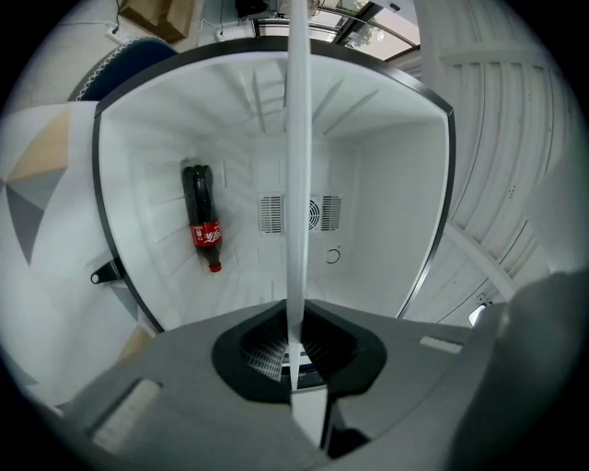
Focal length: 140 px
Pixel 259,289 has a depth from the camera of 33 cm.
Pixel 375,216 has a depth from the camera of 26 cm.
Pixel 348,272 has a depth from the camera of 38 cm.
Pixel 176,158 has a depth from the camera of 19 cm.
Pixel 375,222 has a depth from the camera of 26 cm.
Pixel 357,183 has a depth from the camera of 31 cm.
